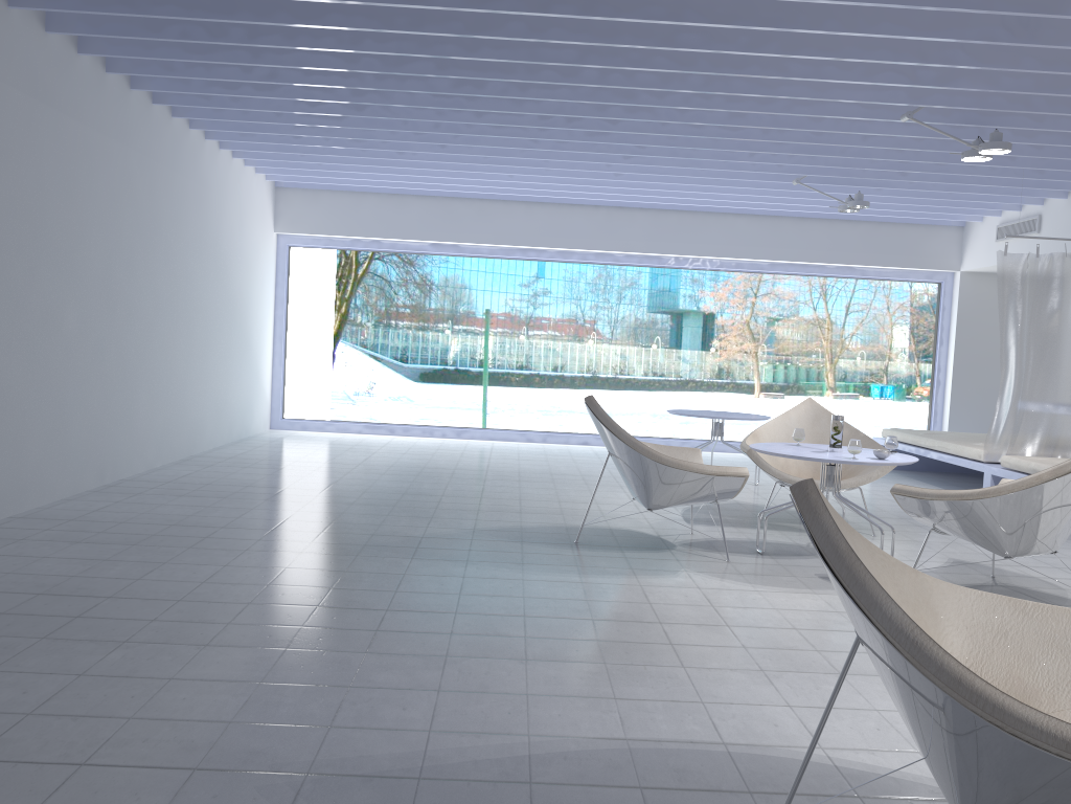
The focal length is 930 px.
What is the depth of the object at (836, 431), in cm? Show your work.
Endpoints: (838, 414), (835, 448)
Real span ≈ 17.4 cm
Apparent span = sqrt((838 - 835)^2 + (448 - 414)^2) = 34 px
Depth = focal length * real span / apparent span = 930 * 17.4 / 34 = 475.9 cm
